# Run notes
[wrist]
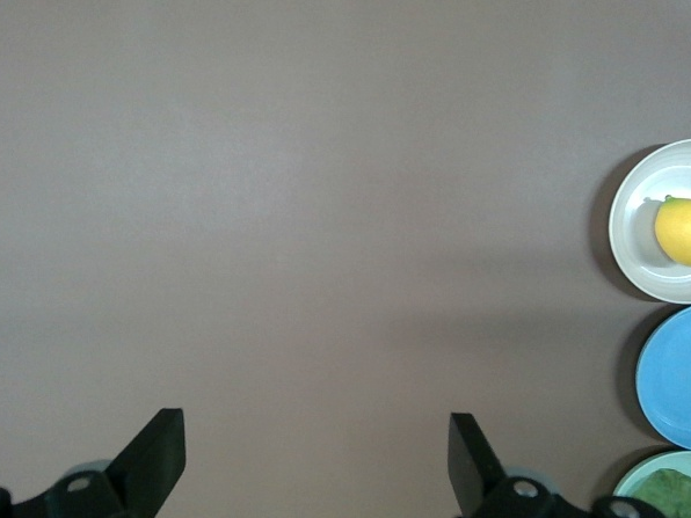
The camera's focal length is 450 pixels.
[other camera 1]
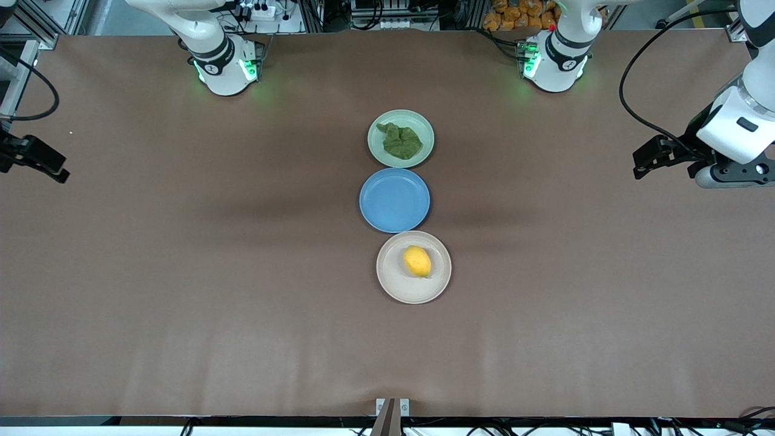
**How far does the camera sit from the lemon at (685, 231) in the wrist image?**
501mm

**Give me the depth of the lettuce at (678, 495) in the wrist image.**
577mm

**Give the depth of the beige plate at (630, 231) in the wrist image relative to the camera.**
551mm

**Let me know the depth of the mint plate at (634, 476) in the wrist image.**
580mm

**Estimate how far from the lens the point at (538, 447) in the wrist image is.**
594mm

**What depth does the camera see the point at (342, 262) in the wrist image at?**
575mm

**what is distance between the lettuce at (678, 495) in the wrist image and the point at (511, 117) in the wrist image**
534mm

